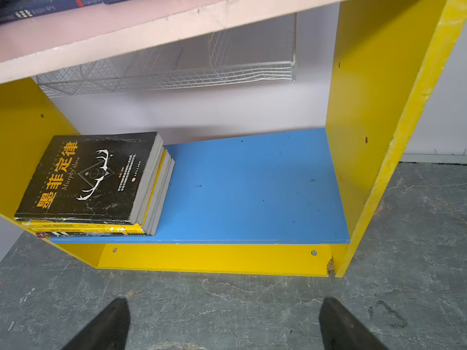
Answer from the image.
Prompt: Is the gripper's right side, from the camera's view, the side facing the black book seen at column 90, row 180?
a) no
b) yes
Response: a) no

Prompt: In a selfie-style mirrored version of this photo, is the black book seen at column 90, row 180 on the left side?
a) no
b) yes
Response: a) no

